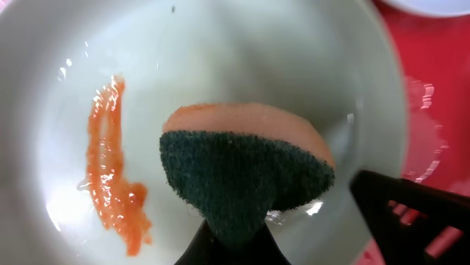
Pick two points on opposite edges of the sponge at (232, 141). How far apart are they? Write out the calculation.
Physical size ≈ 3.9 cm
Edge pixels: (209, 105), (276, 209)
Size in pixels = √((276 - 209)² + (209 - 105)²) = 124 px
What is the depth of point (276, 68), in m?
0.11
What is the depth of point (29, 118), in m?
0.09
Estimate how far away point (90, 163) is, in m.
0.10
